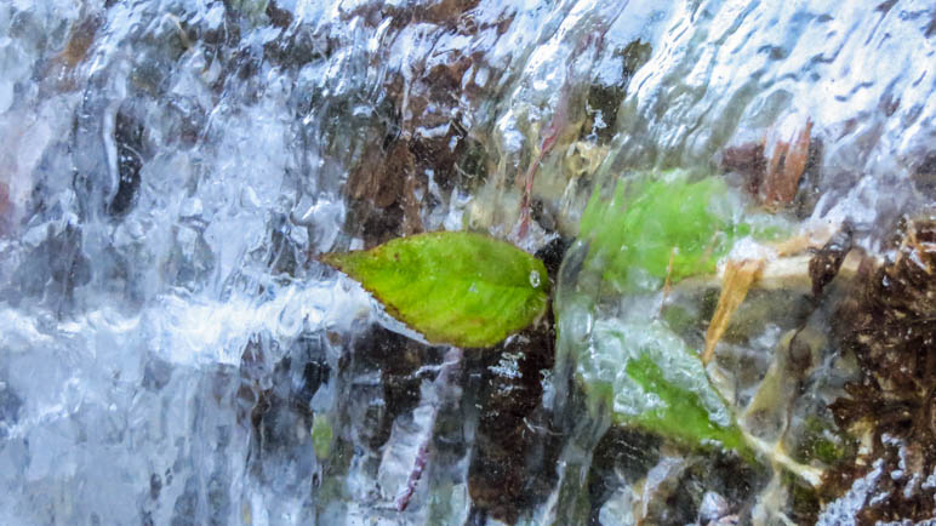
<question>Distance from the thin stick at x=431, y=428 to the green leaf at x=452, y=285?</question>
<answer>3.7 centimetres</answer>
<question>Please tell me how long the thin stick at x=431, y=428 is.</question>
<answer>4.2 centimetres</answer>
<question>Any idea how wide the green leaf at x=452, y=285 is?</question>
<answer>2.7 centimetres</answer>
<question>how long is the green leaf at x=452, y=285 actually, not in the image</question>
<answer>5.4 centimetres</answer>
<question>Give the depth of the green leaf at x=452, y=285 relative to the camera.</question>
<answer>25.4 centimetres</answer>
